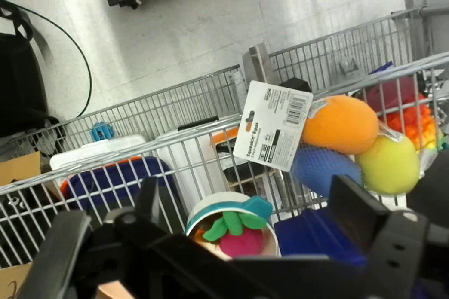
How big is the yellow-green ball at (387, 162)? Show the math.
True size ~ 7.0 cm
Opposite edges: (387, 137), (387, 194)
Size in pixels = 194 - 137 = 57 px
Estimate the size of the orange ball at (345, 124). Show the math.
True size ~ 7.8 cm
Opposite edges: (309, 115), (378, 133)
Size in pixels = sqrt((378 - 309)**2 + (133 - 115)**2) = 71 px
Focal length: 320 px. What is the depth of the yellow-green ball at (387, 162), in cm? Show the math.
Depth = focal length * true size / size in pixels = 320 * 7.0 / 57 = 39.3 cm
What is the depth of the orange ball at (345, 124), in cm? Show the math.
Depth = focal length * true size / size in pixels = 320 * 7.8 / 71 = 35.2 cm
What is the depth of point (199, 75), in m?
1.132
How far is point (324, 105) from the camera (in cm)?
36.3
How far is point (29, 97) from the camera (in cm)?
106.5
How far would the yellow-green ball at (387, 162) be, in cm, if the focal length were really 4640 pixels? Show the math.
Depth = focal length * true size / size in pixels = 4640 * 7.0 / 57 = 569.8 cm
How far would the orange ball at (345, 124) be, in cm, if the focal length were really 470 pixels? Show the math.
Depth = focal length * true size / size in pixels = 470 * 7.8 / 71 = 51.6 cm
